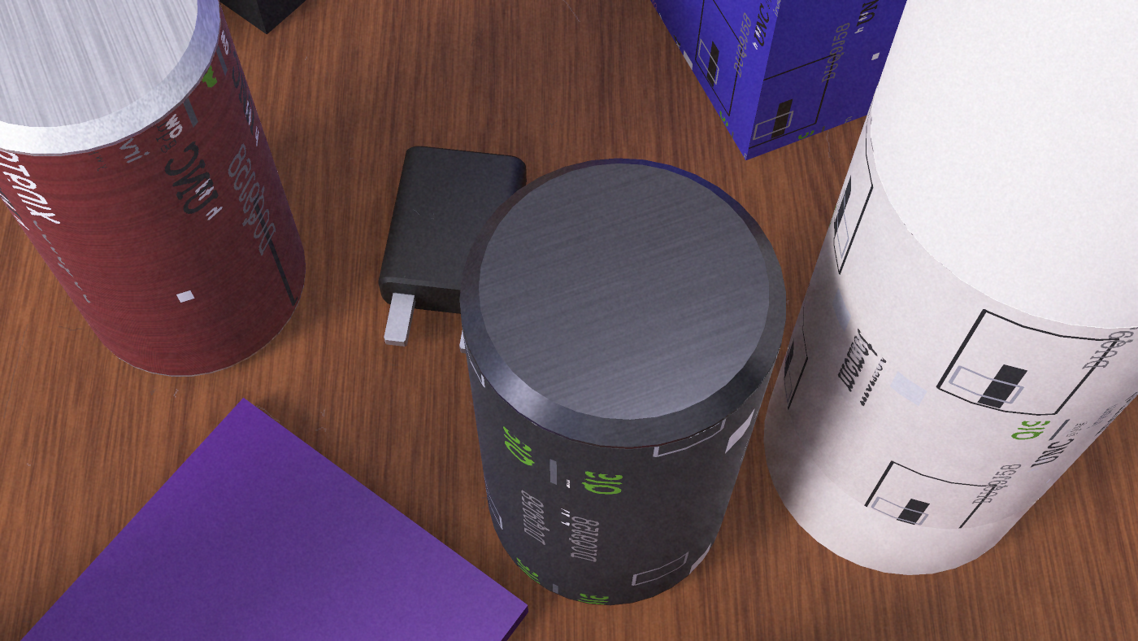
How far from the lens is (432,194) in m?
0.400

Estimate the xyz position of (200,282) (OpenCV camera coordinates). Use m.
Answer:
(-0.095, -0.010, 0.346)

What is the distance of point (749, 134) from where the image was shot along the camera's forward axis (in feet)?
1.363

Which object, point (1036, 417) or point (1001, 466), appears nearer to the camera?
point (1036, 417)

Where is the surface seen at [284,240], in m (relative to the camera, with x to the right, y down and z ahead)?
(-0.079, -0.022, 0.374)

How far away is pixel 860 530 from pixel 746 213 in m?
0.109

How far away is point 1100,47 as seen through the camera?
190 millimetres

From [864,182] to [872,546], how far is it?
0.130m

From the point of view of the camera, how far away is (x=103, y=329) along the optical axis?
1.213ft

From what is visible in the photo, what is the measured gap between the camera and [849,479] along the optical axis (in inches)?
12.87

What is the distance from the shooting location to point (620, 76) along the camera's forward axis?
0.442m

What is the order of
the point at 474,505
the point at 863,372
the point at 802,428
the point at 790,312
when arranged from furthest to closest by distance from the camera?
the point at 790,312
the point at 474,505
the point at 802,428
the point at 863,372

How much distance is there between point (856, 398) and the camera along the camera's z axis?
297 mm

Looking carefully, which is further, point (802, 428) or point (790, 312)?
point (790, 312)

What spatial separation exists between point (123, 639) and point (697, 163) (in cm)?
22.0

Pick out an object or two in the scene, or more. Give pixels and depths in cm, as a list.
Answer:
- can [617, 370]: 25.9 cm

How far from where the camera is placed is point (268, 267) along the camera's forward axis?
1.206 feet

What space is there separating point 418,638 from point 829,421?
4.79 inches
